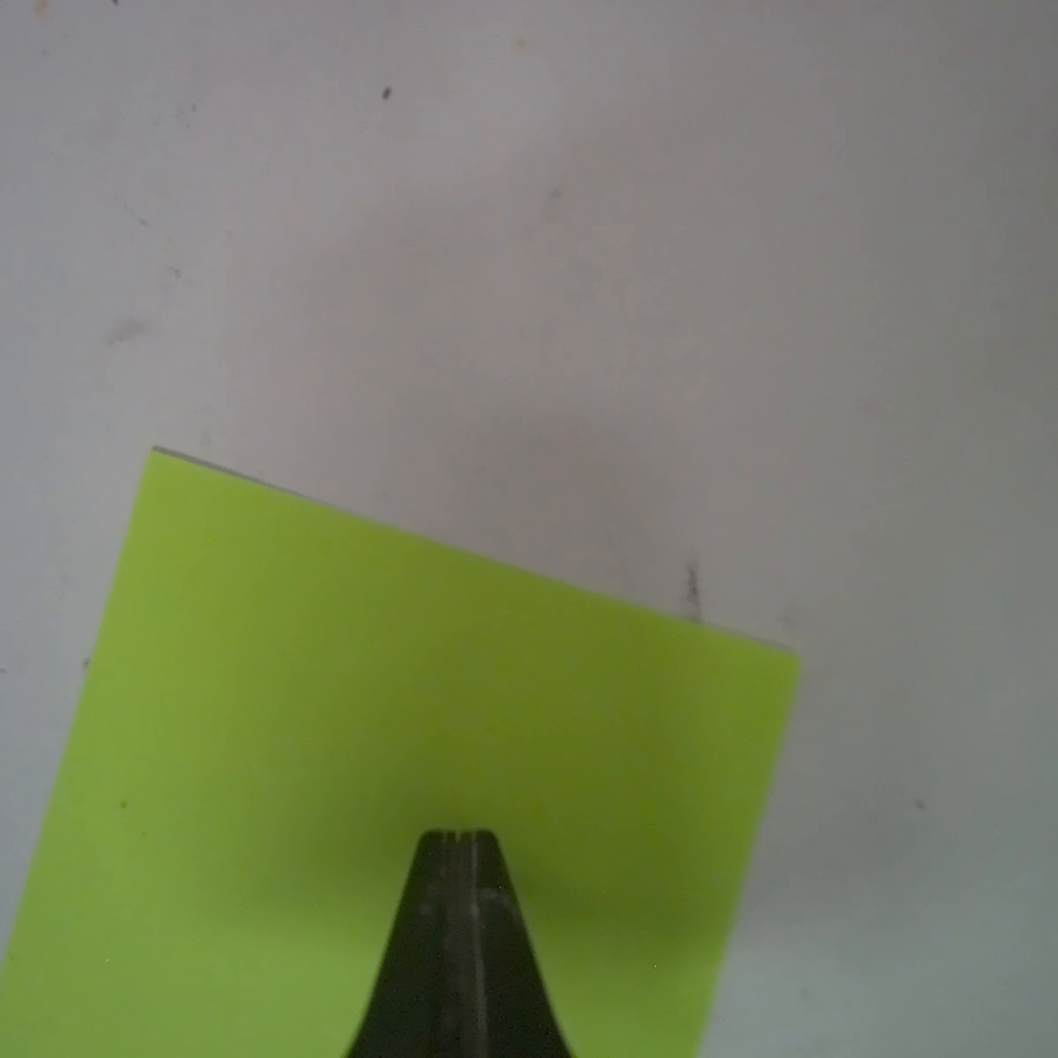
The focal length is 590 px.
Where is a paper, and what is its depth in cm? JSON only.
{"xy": [342, 689], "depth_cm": 10.3}
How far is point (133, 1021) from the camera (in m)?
0.10
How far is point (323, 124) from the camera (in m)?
0.11
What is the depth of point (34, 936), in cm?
10.7
